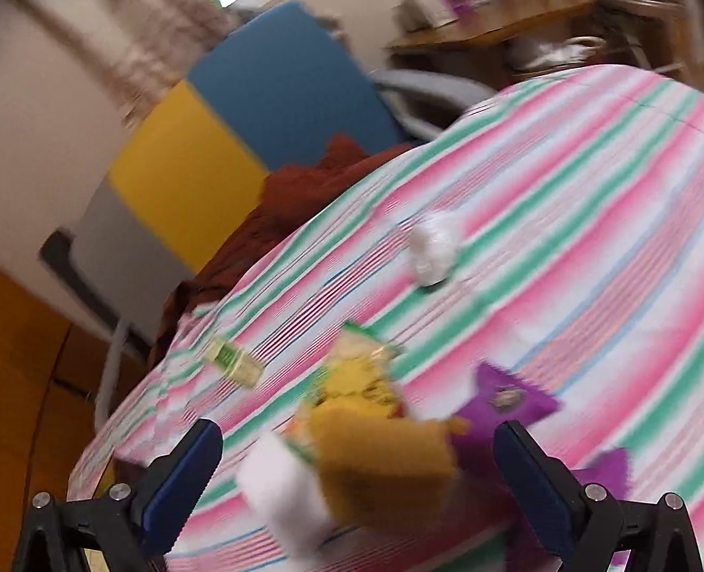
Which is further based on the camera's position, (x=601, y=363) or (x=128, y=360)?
(x=128, y=360)

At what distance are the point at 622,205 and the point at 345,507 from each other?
277mm

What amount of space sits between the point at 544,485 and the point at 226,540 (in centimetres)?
27.1

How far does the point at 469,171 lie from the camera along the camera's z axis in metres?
0.297

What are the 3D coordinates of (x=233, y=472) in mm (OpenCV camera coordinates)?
(-109, 166, 246)

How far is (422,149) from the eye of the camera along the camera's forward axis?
0.347m

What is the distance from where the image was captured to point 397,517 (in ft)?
0.407

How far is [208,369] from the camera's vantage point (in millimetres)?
358

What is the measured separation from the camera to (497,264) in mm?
223

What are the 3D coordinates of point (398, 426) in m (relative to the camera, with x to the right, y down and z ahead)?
(0.022, 0.064, 0.139)

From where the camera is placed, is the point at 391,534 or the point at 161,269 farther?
the point at 161,269

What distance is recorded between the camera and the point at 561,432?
0.441 ft

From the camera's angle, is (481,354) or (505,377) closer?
(505,377)

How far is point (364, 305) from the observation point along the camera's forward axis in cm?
27.5

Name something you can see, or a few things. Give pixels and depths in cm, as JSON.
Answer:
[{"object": "yellow plush", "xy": [379, 458], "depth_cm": 12.5}]

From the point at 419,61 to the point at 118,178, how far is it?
1.079 m

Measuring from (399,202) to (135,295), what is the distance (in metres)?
1.016

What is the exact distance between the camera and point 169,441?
320 mm
